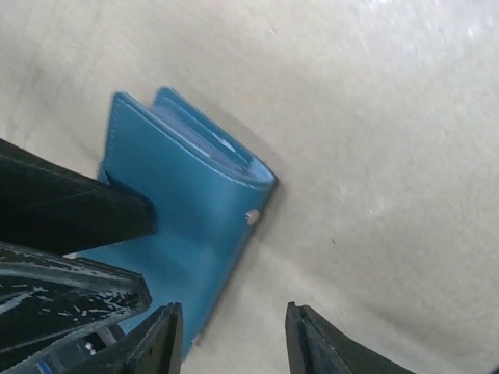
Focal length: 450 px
> Is the card holder at <176, 160> leftward or rightward of the gripper?
Going by the photo, left.
> Report the distance the card holder at <176, 160> lies ahead of the fingertips along the gripper's heading.
Still 59 millimeters.
